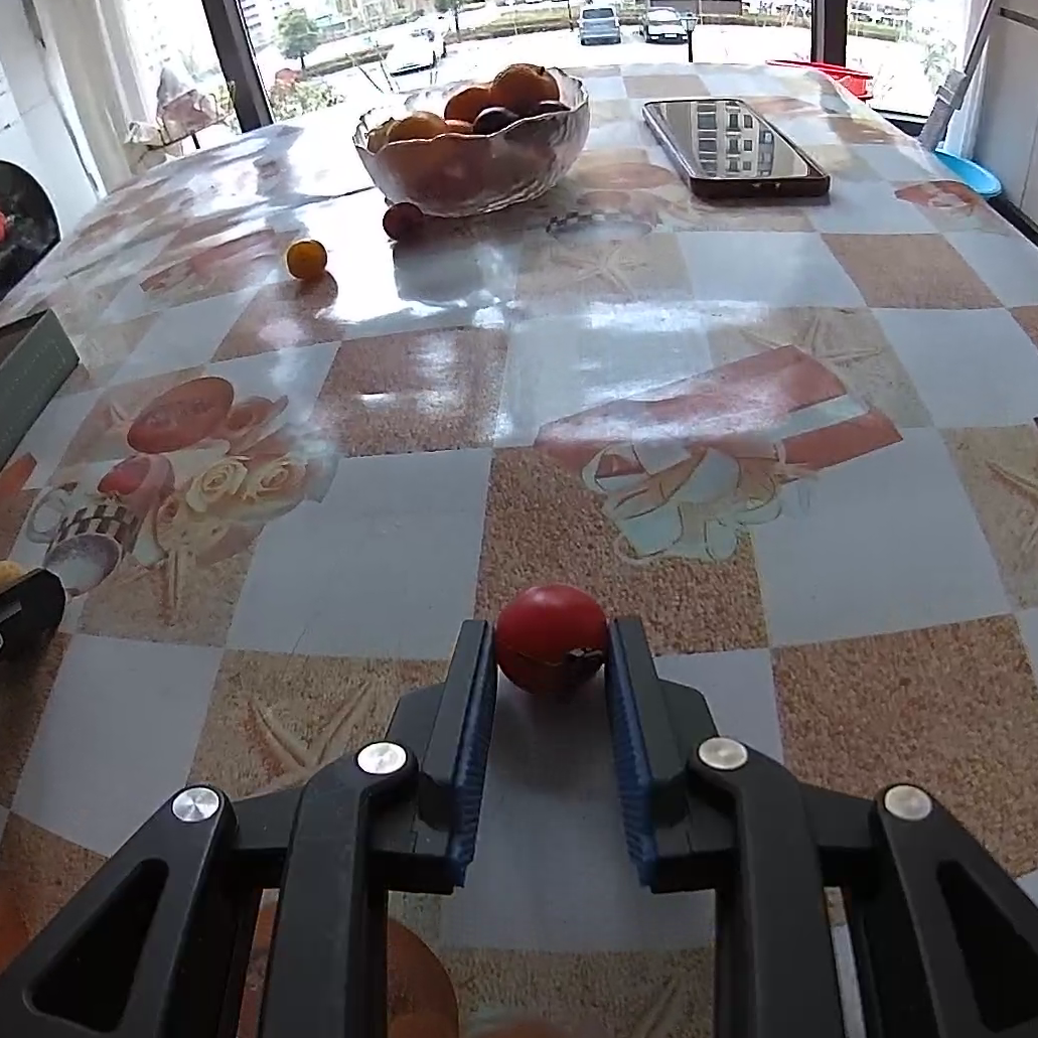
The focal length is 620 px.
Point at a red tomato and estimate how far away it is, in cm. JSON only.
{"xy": [553, 639], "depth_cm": 11.3}
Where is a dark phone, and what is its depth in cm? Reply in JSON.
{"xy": [734, 148], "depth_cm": 29.4}
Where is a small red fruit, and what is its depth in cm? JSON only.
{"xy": [402, 218], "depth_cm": 26.5}
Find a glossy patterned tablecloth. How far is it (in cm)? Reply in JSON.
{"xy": [663, 503], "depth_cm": 15.4}
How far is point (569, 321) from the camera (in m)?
0.211
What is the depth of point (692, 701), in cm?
9.2
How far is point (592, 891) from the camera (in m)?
0.096
